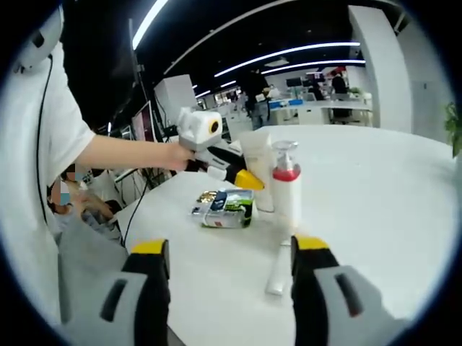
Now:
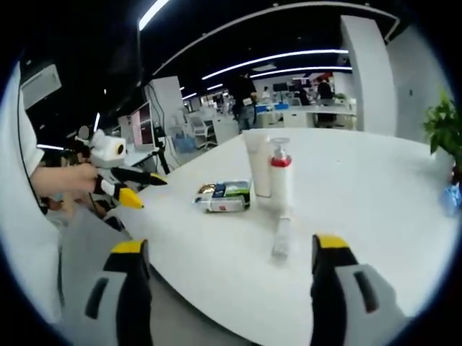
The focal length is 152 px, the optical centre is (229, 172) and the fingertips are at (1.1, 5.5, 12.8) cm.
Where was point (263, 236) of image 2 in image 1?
[263, 261]
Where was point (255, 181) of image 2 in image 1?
[257, 192]
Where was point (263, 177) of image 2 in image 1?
[265, 188]
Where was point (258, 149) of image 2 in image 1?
[259, 155]
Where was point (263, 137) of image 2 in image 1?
[264, 141]
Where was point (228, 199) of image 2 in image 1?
[225, 213]
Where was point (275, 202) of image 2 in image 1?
[279, 220]
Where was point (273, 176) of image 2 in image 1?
[276, 188]
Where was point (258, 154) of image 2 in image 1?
[259, 161]
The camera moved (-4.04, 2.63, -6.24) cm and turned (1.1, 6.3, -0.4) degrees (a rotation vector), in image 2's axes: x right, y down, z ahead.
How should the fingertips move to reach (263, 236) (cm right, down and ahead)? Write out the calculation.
Same point in image 1: (263, 261)
Lens distortion: too large to triangulate
Depth ≈ 27.9 cm
Right of the camera ≈ 6.8 cm
Down from the camera ≈ 12.7 cm
Offset = (right, down, depth) - fingertips = (6.8, 12.7, 27.9) - (1.1, 5.5, 12.8) = (5.7, 7.2, 15.1) cm
Between the fingers? no
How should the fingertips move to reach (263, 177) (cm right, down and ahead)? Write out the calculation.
Same point in image 1: (265, 188)
Lens distortion: small
Without the rotation = (265, 188) rotated by (-1.1, -6.3, 0.4) degrees = (248, 191)
Shift in x = 248 - 263 = -15 px
Pixels from centre = 248 - 229 = 19 px
Depth = (focal length · move right - pixels from centre · move ahead) / shift = (152 · (-4.04) - 19 · (-6.24)) / (-15) = (-614.08 - (-118.56)) / (-15) = -495.52 / (-15) = 33.0 cm
Right of the camera = (x - centre x) · depth / focal length = (263 - 229) · 33.0 / 152 = 7.4 cm
Down from the camera = (y - centre y) · depth / focal length = (177 - 172) · 33.0 / 152 = 1.1 cm
Offset = (right, down, depth) - fingertips = (7.4, 1.1, 33.0) - (1.1, 5.5, 12.8) = (6.3, -4.4, 20.2) cm
Between the fingers? no
